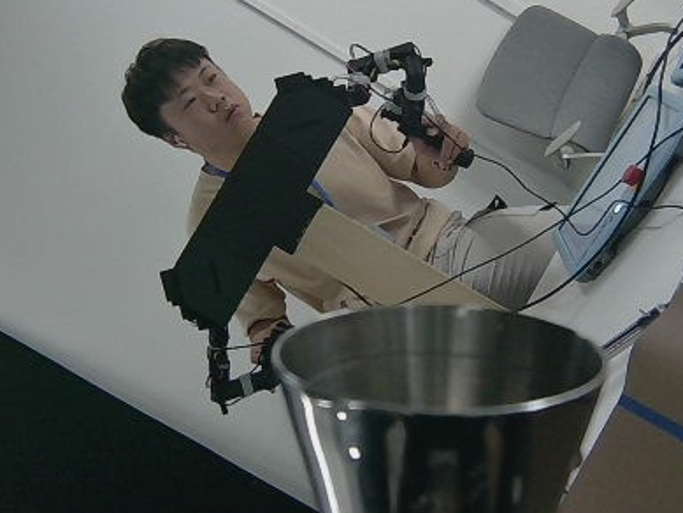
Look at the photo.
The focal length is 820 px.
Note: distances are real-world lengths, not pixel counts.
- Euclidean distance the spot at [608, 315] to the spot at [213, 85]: 83 centimetres
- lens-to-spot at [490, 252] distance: 160 centimetres
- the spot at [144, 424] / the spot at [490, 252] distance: 134 centimetres
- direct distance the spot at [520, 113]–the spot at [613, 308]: 149 centimetres
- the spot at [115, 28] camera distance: 254 centimetres
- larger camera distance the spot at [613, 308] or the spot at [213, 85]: the spot at [213, 85]
